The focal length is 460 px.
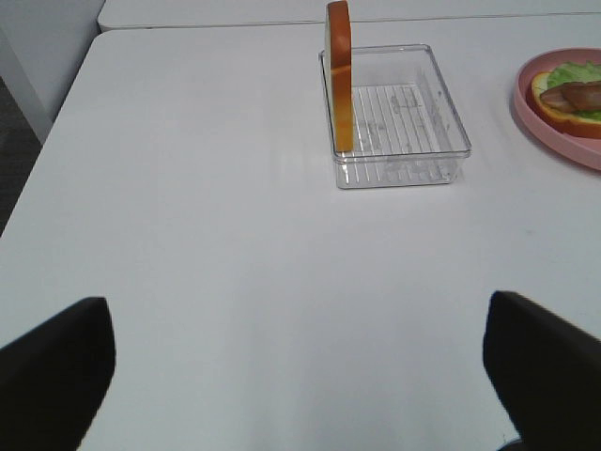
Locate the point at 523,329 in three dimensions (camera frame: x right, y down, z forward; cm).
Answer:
(4.9, 2.7, 10.2)

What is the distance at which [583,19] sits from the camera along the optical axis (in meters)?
0.687

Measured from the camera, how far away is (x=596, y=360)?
83mm

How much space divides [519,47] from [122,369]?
0.626 meters

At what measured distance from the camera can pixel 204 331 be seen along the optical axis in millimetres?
381

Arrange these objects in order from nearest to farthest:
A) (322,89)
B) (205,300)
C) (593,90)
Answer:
(205,300) < (593,90) < (322,89)

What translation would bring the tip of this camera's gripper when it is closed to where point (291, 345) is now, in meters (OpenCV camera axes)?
(-0.006, 0.080, 0.250)

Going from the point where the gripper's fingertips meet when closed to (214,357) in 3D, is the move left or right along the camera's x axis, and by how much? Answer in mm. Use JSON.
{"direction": "left", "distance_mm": 66}

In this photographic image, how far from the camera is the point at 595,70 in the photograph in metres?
0.548

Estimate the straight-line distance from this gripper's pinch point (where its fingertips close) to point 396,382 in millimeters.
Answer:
262

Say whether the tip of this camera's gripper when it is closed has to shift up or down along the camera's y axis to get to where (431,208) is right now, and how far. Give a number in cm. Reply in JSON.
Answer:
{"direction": "up", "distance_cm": 2.9}

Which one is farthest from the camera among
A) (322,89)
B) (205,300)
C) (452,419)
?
(322,89)

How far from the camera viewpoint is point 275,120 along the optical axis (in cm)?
55.3

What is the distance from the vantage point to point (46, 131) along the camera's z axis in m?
0.613

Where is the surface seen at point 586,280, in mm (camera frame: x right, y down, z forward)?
(249, 65, 405)

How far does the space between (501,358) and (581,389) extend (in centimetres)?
2.9

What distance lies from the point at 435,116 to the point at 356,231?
18.3 centimetres

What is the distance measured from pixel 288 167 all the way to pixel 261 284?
14.6 cm

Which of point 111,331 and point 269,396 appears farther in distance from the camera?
point 269,396

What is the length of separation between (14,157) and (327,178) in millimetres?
1340

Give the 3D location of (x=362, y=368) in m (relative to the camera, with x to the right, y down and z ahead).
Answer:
(0.049, 0.126, 0.358)

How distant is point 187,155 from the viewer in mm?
517

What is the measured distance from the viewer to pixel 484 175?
490 mm

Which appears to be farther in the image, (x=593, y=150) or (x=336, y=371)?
(x=593, y=150)

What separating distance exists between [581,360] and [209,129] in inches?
19.68

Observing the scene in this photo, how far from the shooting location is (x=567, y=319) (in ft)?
1.253

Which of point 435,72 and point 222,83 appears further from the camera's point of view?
point 222,83
